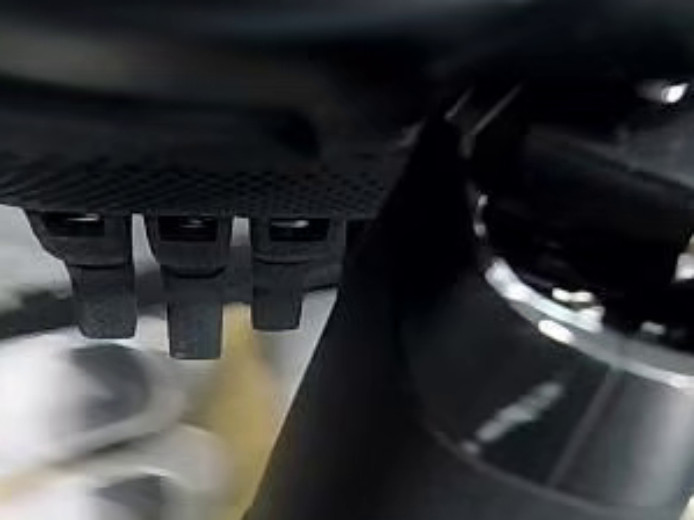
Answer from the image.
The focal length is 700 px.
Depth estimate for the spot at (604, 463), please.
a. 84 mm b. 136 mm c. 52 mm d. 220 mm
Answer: c.
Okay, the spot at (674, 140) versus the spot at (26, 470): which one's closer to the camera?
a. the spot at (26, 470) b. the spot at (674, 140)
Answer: b.
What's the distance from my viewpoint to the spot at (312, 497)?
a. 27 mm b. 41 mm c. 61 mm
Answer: c.
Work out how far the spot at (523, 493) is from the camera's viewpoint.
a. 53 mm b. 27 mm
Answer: a.
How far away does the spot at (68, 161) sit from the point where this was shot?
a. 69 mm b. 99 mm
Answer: a.
